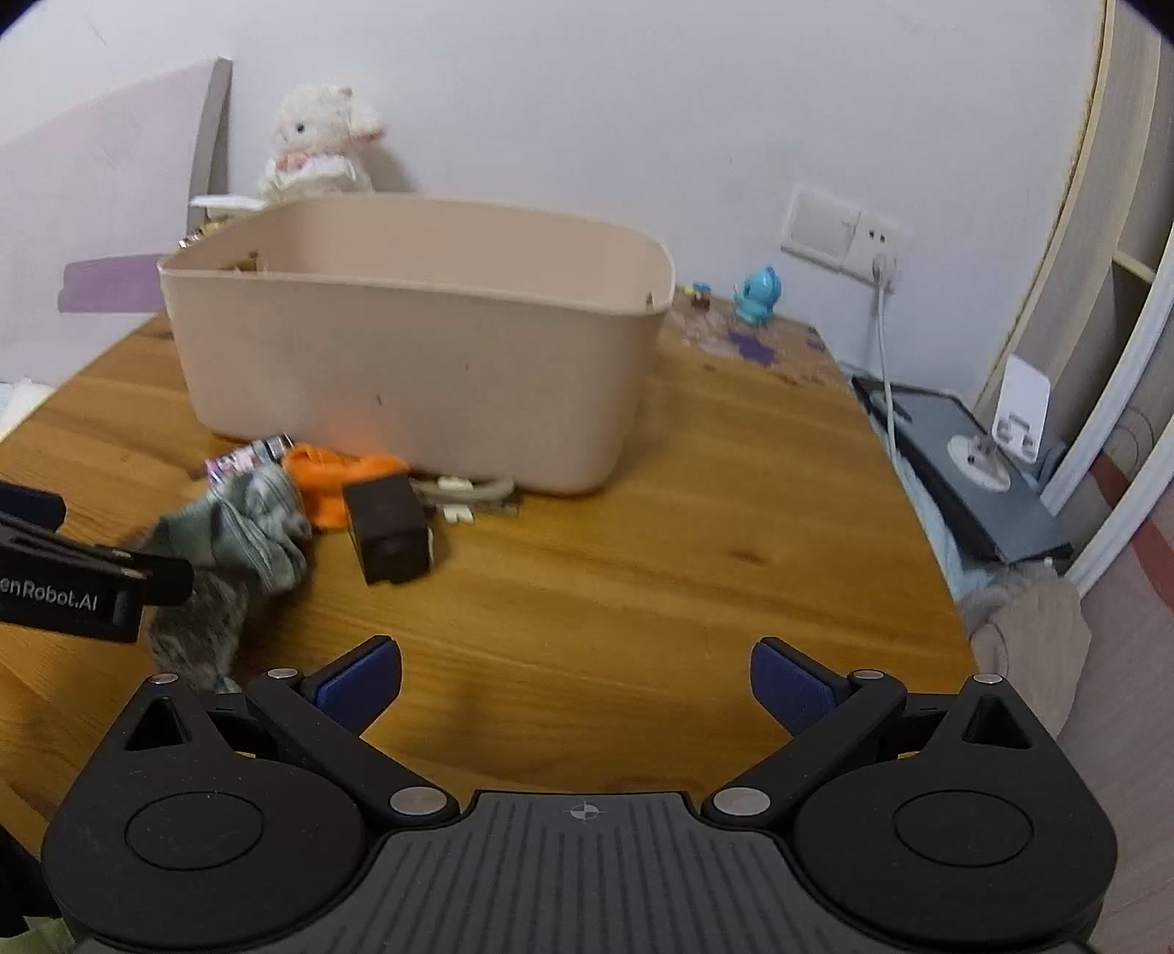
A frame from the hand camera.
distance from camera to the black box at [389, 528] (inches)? about 9.1 inches
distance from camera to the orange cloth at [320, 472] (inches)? about 10.1 inches
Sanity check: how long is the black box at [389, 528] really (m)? about 0.051 meters
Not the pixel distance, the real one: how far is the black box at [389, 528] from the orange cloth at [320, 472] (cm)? about 6.1 centimeters
